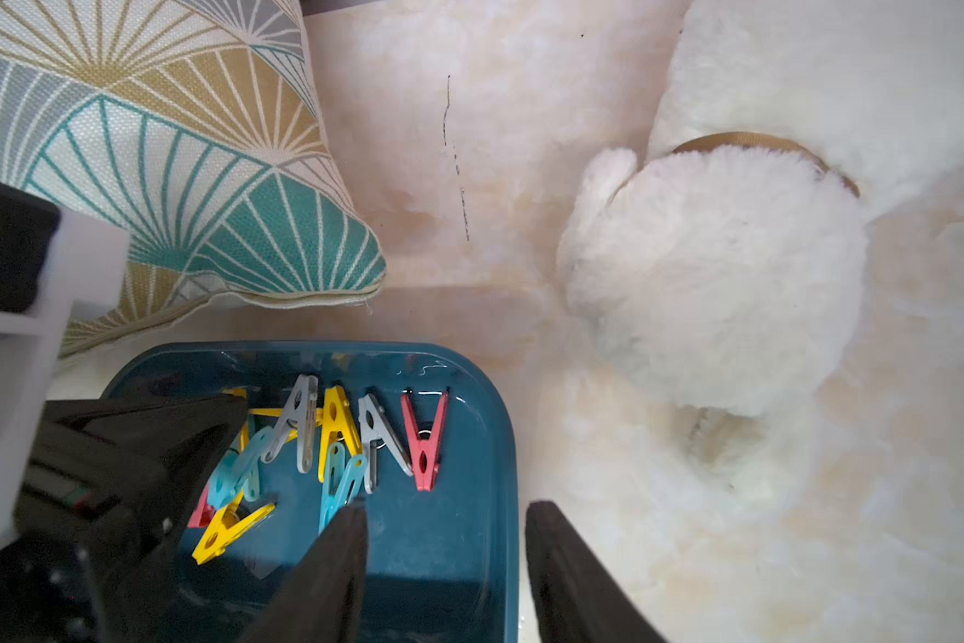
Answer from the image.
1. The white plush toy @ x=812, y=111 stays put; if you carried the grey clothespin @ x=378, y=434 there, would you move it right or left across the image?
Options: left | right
right
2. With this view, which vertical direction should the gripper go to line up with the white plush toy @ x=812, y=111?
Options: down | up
up
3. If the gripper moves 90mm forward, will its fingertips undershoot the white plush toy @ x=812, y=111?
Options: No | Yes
Yes
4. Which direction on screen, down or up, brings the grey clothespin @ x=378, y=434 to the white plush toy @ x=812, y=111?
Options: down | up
up
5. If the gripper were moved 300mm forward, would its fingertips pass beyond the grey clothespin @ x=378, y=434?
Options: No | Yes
Yes
